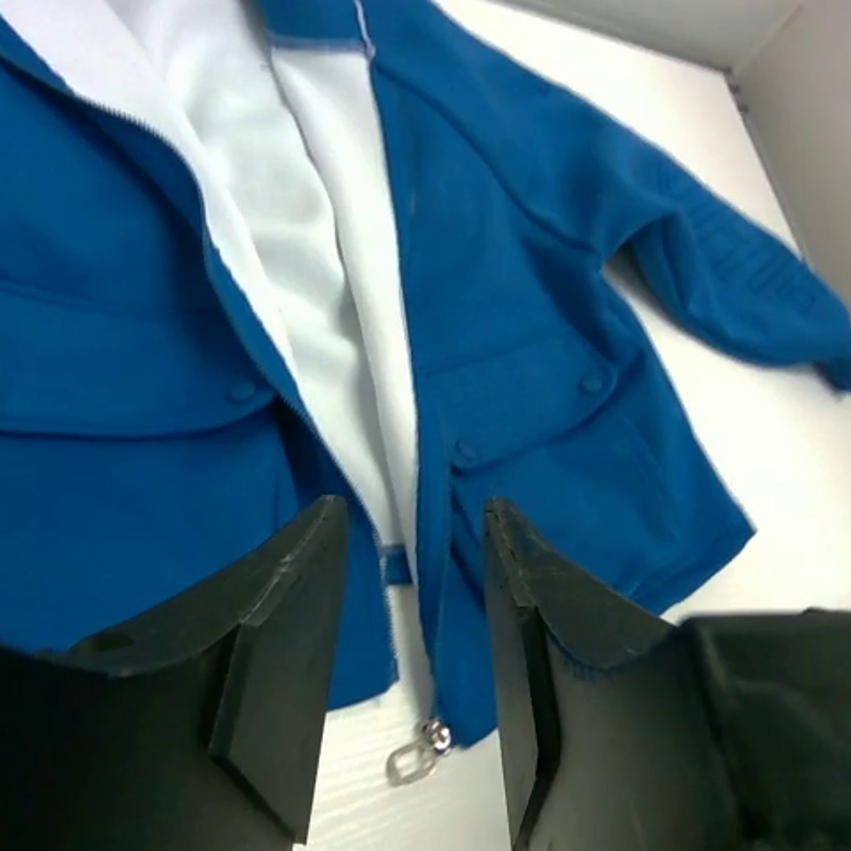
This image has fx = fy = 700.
Question: How far does the TCP still need to travel forward to reach the level of the small metal zipper slider at pixel (412, 763) in cm?
Answer: 0.8 centimeters

